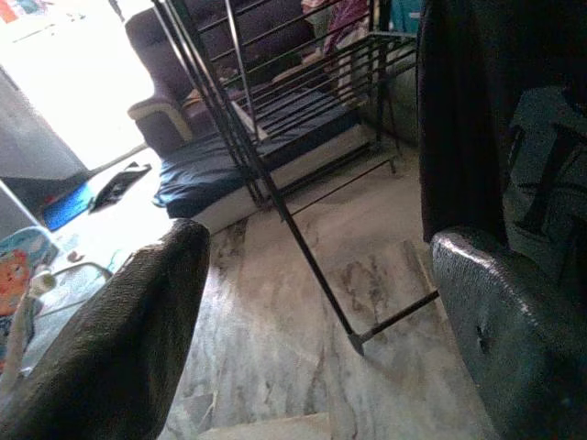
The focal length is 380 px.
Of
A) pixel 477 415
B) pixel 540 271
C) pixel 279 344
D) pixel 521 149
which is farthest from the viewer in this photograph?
pixel 279 344

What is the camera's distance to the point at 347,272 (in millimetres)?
1112

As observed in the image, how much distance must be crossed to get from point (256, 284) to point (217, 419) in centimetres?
41.7

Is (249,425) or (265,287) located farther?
(265,287)

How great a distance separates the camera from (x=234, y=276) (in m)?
1.274

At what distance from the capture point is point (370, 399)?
0.815 metres

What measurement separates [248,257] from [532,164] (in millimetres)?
1073

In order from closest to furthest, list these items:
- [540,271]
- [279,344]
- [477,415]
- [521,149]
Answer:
[540,271] → [521,149] → [477,415] → [279,344]

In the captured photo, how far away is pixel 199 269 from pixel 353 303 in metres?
0.971

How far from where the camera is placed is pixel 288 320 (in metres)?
1.053

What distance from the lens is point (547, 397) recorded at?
5.8 cm

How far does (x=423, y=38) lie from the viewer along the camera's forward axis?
35.8 cm

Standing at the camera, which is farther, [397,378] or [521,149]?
[397,378]

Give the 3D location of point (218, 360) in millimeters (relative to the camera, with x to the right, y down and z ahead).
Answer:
(-214, 395, 1029)

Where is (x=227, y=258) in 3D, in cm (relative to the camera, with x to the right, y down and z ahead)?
(-24.9, 15.0, 136.0)

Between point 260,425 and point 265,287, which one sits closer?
point 260,425

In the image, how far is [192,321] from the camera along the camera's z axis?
0.089 metres

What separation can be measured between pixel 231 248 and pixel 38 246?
0.674 m

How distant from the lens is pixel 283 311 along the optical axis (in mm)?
1084

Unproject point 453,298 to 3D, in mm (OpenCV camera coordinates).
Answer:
(37, 19, 88)

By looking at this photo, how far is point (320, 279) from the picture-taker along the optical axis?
84.4 centimetres

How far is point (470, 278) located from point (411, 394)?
0.828m
